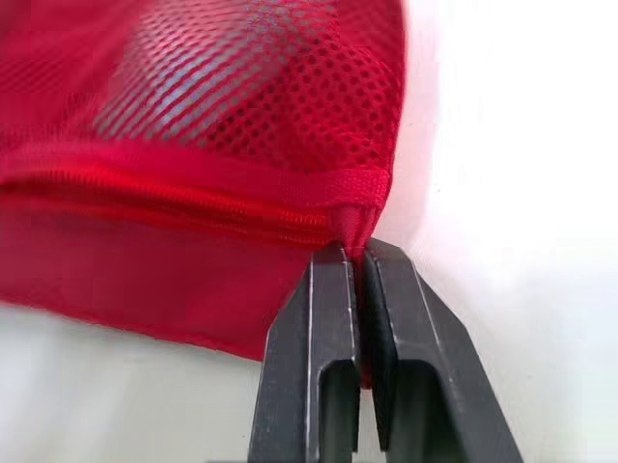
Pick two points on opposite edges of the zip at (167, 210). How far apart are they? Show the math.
Physical size ≈ 1.2 cm
Edge pixels: (165, 226), (171, 185)
Apparent size = √((171 - 165)² + (226 - 185)²) = 41 px
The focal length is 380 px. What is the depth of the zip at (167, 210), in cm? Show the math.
Depth = focal length × physical size / apparent size = 380 × 1.2 / 41 = 11.1 cm
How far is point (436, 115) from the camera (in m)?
0.117
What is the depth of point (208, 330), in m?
0.098
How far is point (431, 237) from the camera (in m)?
0.103
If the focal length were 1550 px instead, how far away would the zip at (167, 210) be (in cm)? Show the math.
Depth = focal length × physical size / apparent size = 1550 × 1.2 / 41 = 45.4 cm
